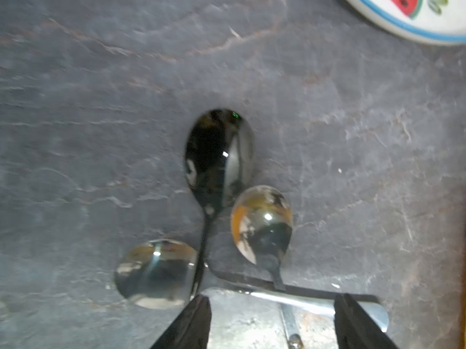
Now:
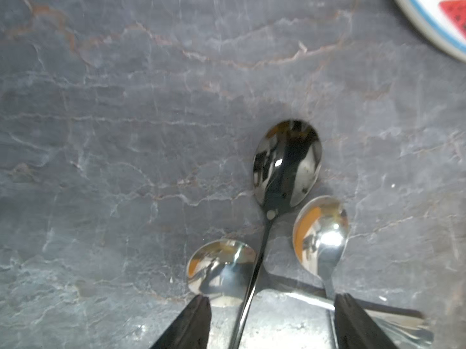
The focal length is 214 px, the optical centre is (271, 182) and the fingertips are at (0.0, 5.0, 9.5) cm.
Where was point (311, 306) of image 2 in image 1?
[260, 300]
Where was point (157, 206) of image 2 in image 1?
[87, 211]
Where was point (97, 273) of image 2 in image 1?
[25, 286]
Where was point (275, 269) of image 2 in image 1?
[219, 266]
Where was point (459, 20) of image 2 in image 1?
out of view
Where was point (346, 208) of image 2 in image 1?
[291, 197]
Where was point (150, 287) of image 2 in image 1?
[85, 295]
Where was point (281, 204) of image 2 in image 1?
[215, 199]
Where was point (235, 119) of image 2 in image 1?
[166, 113]
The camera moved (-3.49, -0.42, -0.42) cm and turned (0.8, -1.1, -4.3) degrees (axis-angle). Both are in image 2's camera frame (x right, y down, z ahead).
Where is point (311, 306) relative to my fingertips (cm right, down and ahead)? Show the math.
In image 1: (260, 300)
Lens distortion: small
Corrected for the turn = (260, 300) rotated by (-0.8, 1.1, 4.3) degrees = (255, 303)
Shift in x = 255 - 311 = -56 px
Pixels from centre = 255 - 271 = -16 px
Depth = (focal length · move right - pixels from centre · move ahead) / shift = (214 · (-3.49) - (-16) · (-0.42)) / (-56) = (-746.86 - 6.72) / (-56) = -753.58 / (-56) = 13.5 cm
Right of the camera ≈ 2.5 cm
Down from the camera ≈ 7.3 cm
From the fingertips = (right, down, depth) - fingertips = (2.5, 7.3, 13.5) - (0.0, 5.0, 9.5) = (2.5, 2.3, 4.0) cm
Between the fingers? no
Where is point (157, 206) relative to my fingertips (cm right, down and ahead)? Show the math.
In image 1: (87, 211)
Lens distortion: small
Corrected for the turn = (87, 211) rotated by (-0.8, 1.1, 4.3) degrees = (92, 200)
Shift in x = 92 - 157 = -65 px
Pixels from centre = 92 - 271 = -179 px
Depth = (focal length · move right - pixels from centre · move ahead) / shift = (214 · (-3.49) - (-179) · (-0.42)) / (-65) = (-746.86 - 75.18) / (-65) = -822.04 / (-65) = 12.6 cm
Right of the camera = (x - centre x) · depth / focal length = (157 - 271) · 12.6 / 214 = -6.7 cm
Down from the camera = (y - centre y) · depth / focal length = (206 - 182) · 12.6 / 214 = 1.4 cm
From the fingertips = (right, down, depth) - fingertips = (-6.7, 1.4, 12.6) - (0.0, 5.0, 9.5) = (-6.7, -3.6, 3.1) cm
Between the fingers? no
